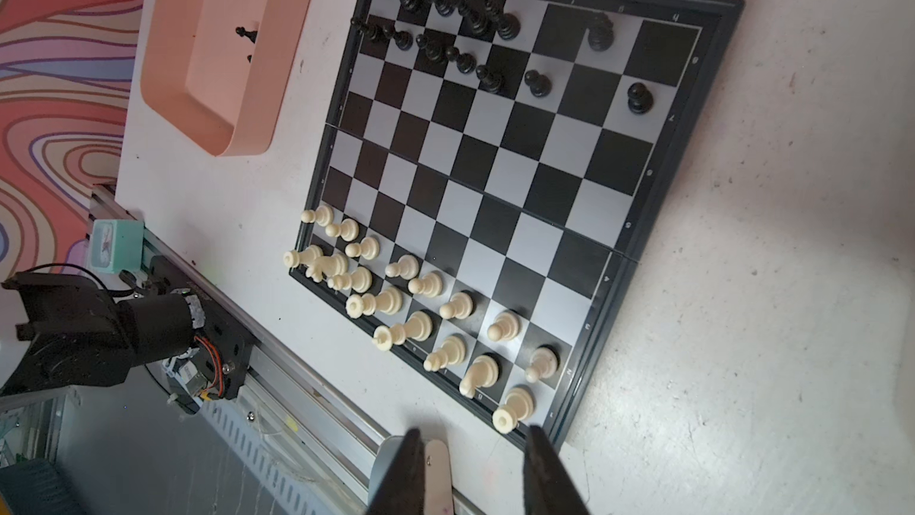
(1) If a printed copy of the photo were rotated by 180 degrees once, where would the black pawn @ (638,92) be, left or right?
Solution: left
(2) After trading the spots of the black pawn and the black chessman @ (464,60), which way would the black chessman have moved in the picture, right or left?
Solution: right
